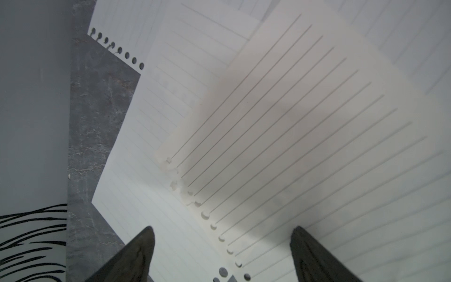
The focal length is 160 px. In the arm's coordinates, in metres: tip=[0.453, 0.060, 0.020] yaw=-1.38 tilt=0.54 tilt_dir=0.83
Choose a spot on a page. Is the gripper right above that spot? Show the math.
Page: at (312, 143)
Where the gripper would land: (231, 218)
Offset right in the image ≈ 0.049 m
Offset up in the image ≈ 0.050 m
Image right, in the arm's axes = (cos(yaw), sin(yaw)) = (cos(-1.38), sin(-1.38)) = (0.190, -0.982)
Image up, in the arm's axes = (-sin(yaw), cos(yaw)) = (0.982, 0.190)
Move = offset right · image right + offset up · image up = 0.049 · (0.190, -0.982) + 0.050 · (0.982, 0.190) = (0.058, -0.039) m
Goal = tip + move = (0.453, 0.060) + (0.058, -0.039) = (0.511, 0.021) m
Length of the move = √(0.058² + (-0.039)²) = 0.070 m
Lined up (within 0.02 m)? 0.070 ≥ 0.02, so no
